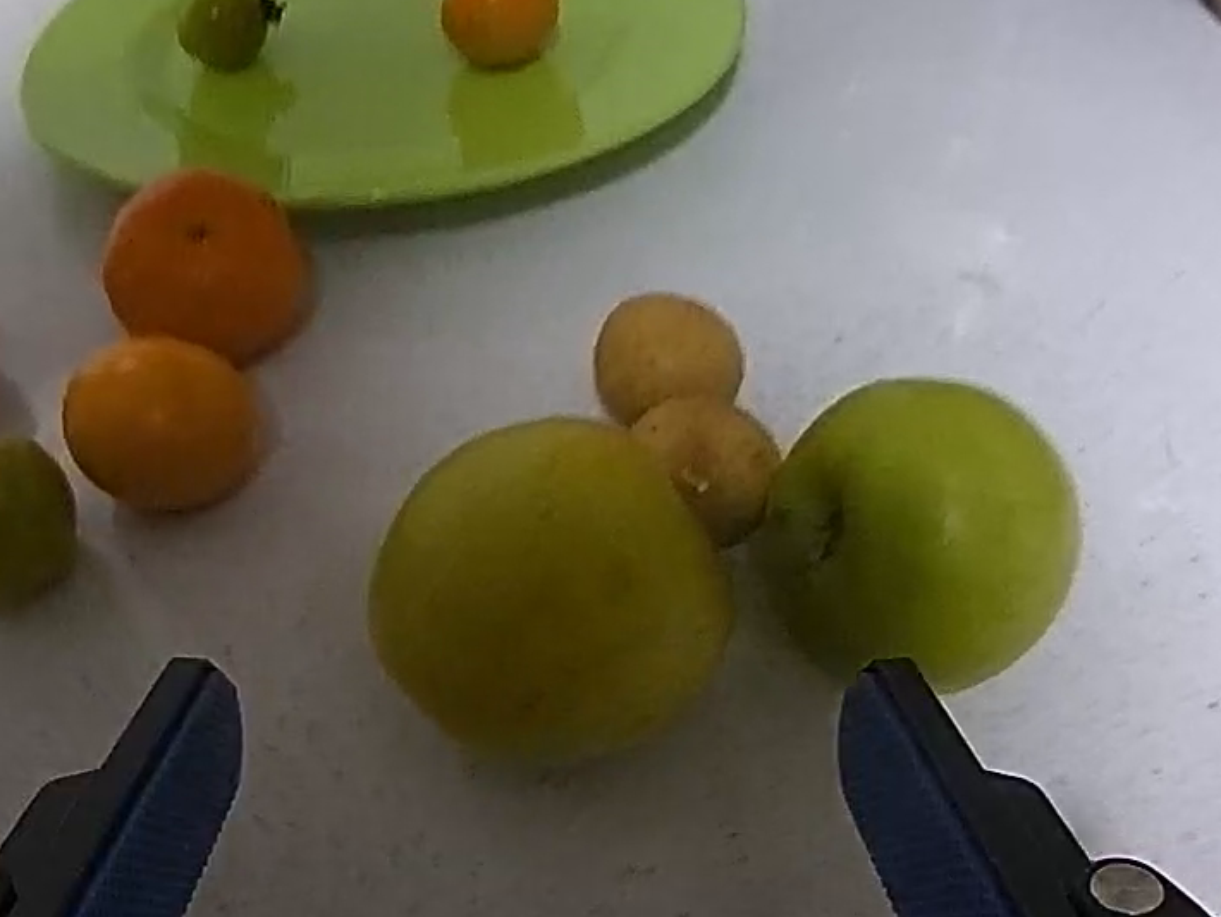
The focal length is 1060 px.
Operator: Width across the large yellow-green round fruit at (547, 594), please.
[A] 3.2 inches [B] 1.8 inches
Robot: B
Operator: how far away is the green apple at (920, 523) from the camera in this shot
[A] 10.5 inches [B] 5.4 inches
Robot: B
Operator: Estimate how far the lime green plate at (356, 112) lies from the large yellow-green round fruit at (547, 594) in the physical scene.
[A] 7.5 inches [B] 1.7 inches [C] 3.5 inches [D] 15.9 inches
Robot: A
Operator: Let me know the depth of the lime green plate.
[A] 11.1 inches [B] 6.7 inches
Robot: A
